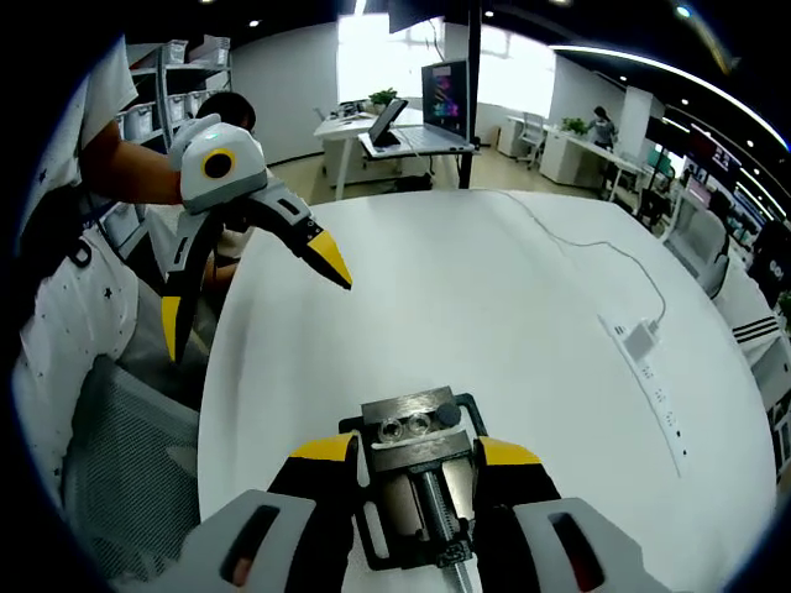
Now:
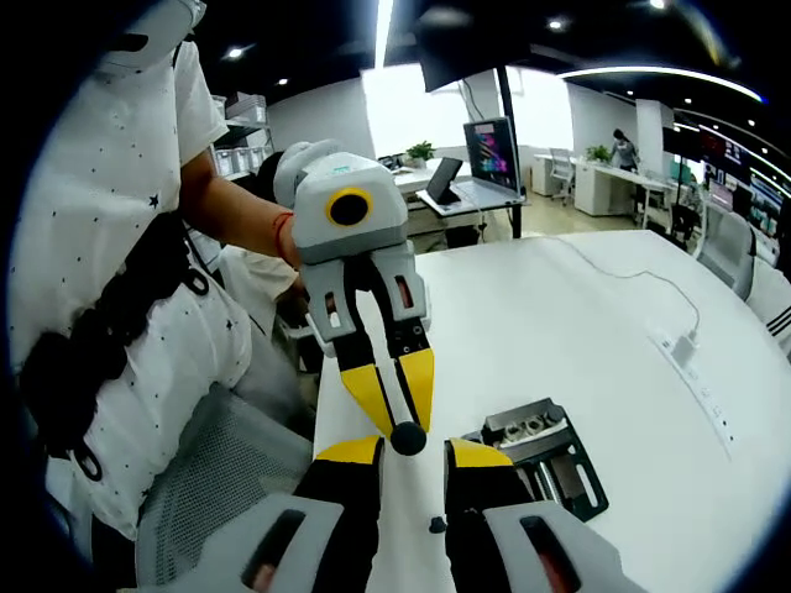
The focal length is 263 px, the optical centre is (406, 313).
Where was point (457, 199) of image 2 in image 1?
[397, 142]
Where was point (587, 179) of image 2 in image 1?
[557, 147]
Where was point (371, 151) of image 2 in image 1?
[335, 96]
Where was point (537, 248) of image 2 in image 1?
[482, 202]
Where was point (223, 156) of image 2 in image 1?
[175, 101]
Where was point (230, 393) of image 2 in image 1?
[116, 365]
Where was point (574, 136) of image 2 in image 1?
[551, 105]
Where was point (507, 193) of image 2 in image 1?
[455, 139]
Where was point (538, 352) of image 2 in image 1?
[455, 323]
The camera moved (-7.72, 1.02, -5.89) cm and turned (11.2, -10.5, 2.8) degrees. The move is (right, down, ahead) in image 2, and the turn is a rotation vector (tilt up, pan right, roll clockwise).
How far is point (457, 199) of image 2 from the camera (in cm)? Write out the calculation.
Same point in image 1: (397, 142)
Lens distortion: too large to triangulate
Depth by eye: about 69.5 cm
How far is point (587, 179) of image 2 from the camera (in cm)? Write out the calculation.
Same point in image 1: (557, 147)
Lens distortion: too large to triangulate
Depth by eye: about 234.6 cm
